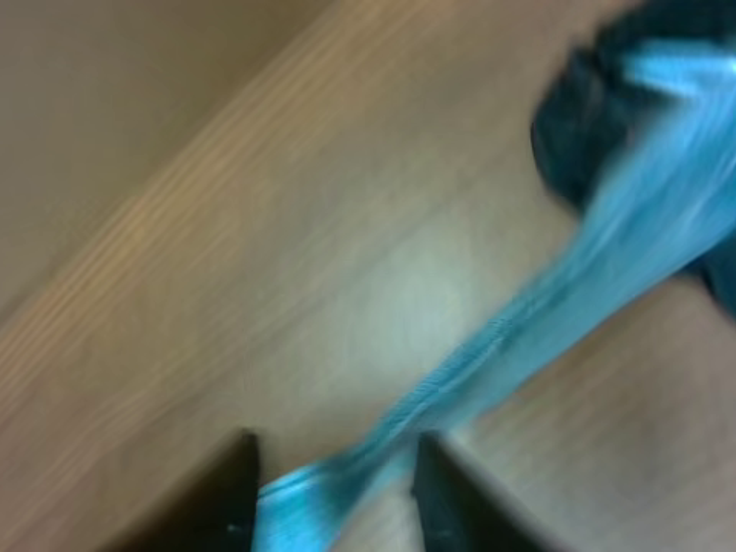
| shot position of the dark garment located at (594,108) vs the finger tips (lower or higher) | higher |
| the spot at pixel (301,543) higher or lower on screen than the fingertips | lower |
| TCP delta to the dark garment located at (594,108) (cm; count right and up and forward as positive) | [15, 4, 23] |
